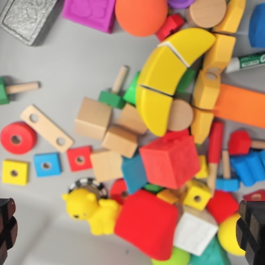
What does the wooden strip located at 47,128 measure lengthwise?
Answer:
3.3 inches
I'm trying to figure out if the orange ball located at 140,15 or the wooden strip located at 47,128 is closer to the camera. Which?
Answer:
the orange ball
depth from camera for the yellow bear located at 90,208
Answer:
16.2 inches
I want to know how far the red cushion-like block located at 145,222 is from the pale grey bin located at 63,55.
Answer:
10.0 inches
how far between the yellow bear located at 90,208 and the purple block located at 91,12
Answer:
10.4 inches
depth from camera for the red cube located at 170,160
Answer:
14.0 inches
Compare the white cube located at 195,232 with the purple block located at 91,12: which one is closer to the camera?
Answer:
the purple block
